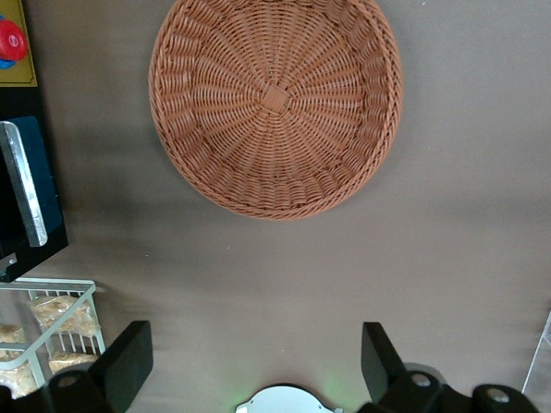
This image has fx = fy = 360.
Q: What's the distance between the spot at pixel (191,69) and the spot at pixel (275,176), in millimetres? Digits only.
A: 170
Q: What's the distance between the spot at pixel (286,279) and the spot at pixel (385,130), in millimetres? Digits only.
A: 278
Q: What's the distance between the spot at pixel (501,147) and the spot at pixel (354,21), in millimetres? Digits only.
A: 250
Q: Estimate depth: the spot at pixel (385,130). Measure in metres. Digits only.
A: 0.412
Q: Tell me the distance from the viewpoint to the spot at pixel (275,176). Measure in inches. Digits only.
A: 19.3
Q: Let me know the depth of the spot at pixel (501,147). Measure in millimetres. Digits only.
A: 454
